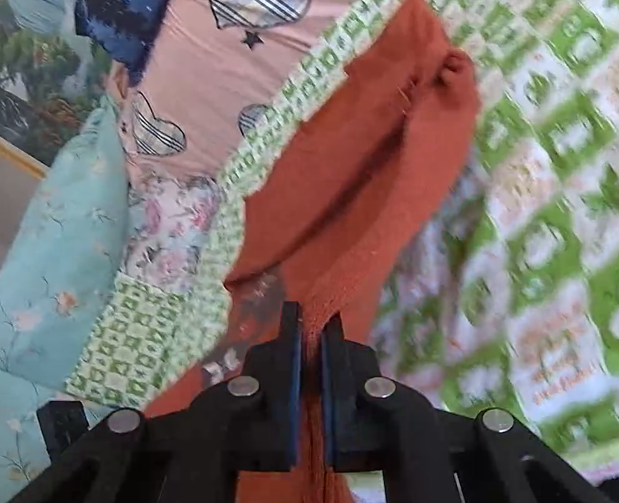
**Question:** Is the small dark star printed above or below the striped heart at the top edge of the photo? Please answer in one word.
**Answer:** Below

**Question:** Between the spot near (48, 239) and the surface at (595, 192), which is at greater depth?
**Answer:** The spot near (48, 239).

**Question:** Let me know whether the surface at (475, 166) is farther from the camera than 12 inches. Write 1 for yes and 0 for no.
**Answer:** 0

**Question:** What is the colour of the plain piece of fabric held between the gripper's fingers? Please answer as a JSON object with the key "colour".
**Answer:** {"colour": "rust red"}

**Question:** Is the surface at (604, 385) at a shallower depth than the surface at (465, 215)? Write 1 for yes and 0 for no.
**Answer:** 1

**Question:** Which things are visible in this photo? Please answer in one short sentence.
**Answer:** The photo shows a robotic gripper, a piece of cloth, patterned bedding and a floral pillow.

